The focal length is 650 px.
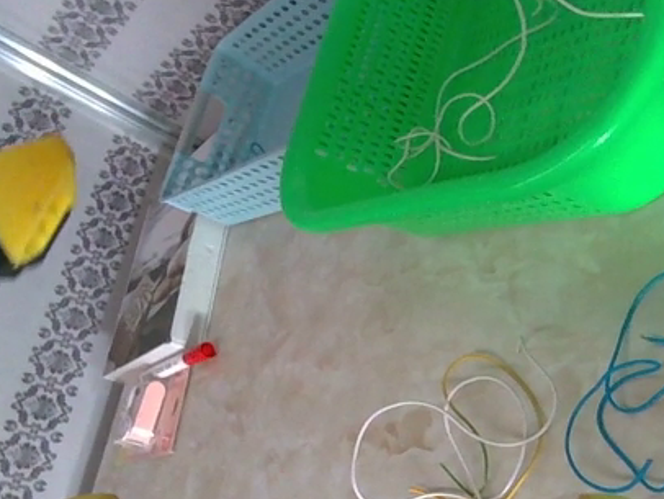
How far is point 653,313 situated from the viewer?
292 millimetres

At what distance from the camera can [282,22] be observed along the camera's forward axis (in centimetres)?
68.0

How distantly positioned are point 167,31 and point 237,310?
1.262 feet

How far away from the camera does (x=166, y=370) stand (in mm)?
671

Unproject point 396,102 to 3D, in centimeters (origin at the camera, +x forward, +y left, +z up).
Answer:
(47.4, -4.7, 10.7)

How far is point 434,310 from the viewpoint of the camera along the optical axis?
41.0 centimetres

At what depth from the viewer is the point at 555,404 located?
31.0 centimetres

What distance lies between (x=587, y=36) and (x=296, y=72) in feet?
1.325

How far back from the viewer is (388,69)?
47.5 cm

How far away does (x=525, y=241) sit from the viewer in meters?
0.373

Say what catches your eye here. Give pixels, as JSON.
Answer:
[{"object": "blue cable", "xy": [648, 367]}, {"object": "pale cord", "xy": [520, 38]}]

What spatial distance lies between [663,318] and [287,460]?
286 millimetres

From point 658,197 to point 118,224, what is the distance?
2.485 ft

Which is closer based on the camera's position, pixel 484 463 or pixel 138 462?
pixel 484 463

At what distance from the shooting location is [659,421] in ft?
0.881

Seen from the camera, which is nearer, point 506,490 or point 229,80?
point 506,490

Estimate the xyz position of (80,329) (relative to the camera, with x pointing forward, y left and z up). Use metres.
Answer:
(0.848, 0.330, -0.106)

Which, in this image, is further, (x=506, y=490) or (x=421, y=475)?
(x=421, y=475)
